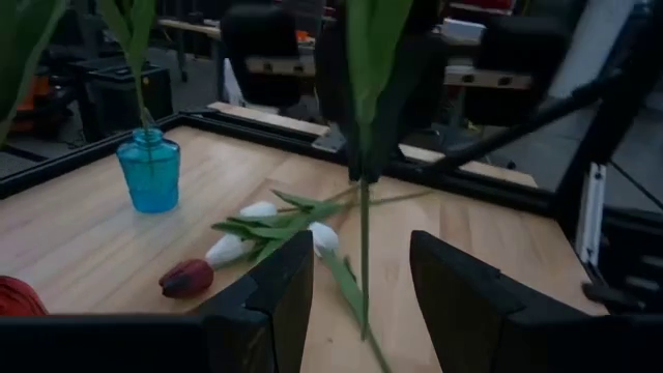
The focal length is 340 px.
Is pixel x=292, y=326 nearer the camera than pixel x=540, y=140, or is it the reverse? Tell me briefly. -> Pixel x=292, y=326, by the look of it.
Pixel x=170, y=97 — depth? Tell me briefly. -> Depth: 7.9 feet.
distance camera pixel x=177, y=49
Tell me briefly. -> Depth: 12.3 feet.
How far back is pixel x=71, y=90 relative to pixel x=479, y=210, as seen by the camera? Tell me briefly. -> Roughly 5.7 feet.
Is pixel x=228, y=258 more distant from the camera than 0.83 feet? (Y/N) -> Y
